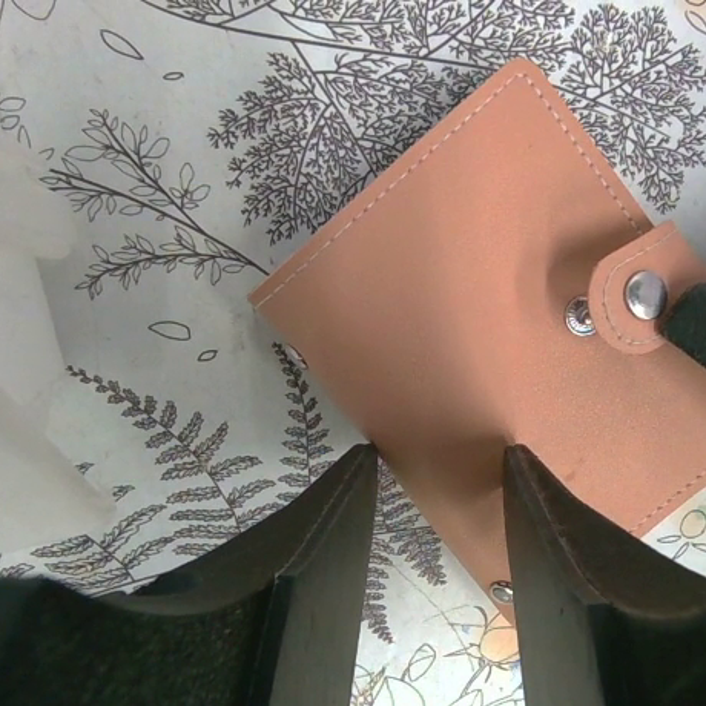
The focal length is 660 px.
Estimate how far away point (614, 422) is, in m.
0.152
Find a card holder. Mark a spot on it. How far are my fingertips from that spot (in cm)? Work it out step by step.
Where the fingertips would meet: pixel (441, 458), depth: about 14.9 cm
Card holder: pixel (427, 310), depth: about 14.2 cm
Ahead = object depth - fingertip depth = 14.2 - 14.9 = -0.7 cm
Right of the fingertips: about -0.3 cm
Down from the fingertips: about -3.3 cm
Distance = sqrt(ahead^2 + right^2 + down^2) = sqrt((-0.7)^2 + (-0.3)^2 + (-3.3)^2) = 3.4 cm
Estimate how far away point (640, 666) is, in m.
0.049
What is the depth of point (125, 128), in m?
0.137
